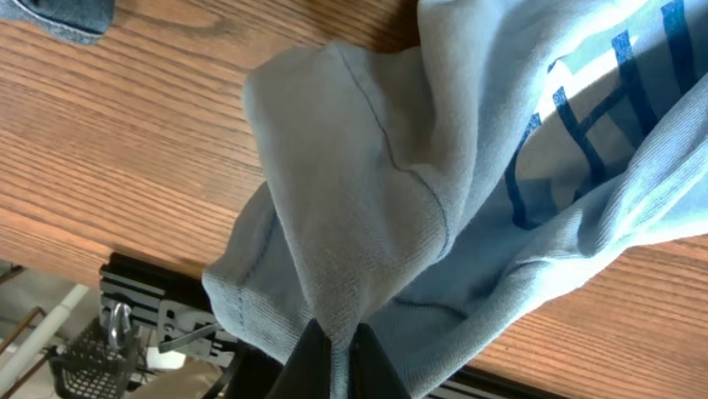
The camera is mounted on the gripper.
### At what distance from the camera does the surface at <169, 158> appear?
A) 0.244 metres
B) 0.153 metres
A)

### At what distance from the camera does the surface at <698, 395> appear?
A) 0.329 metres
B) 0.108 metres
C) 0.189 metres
A)

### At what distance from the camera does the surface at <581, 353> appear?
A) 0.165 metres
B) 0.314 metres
B)

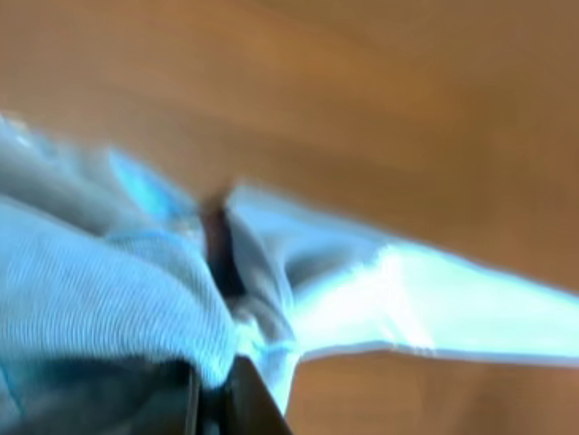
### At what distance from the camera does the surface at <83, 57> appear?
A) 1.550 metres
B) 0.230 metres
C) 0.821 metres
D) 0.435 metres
D)

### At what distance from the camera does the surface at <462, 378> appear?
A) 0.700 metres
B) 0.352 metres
A)

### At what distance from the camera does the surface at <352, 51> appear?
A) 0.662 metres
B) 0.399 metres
A)

